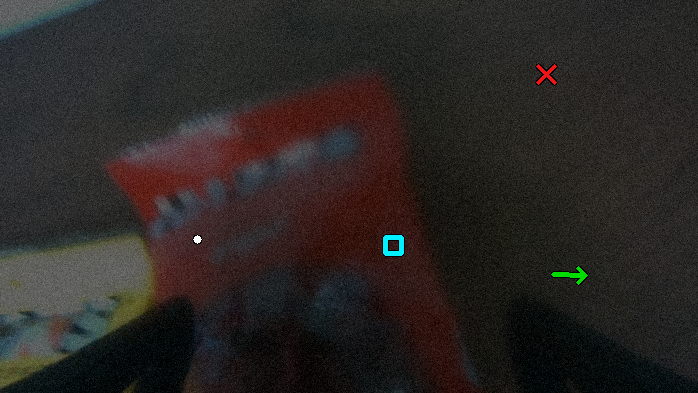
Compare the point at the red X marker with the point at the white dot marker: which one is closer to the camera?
point at the white dot marker
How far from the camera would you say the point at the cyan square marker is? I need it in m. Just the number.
0.112
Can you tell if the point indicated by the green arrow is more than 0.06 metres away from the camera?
Yes
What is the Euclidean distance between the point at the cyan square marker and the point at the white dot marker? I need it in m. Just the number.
0.066
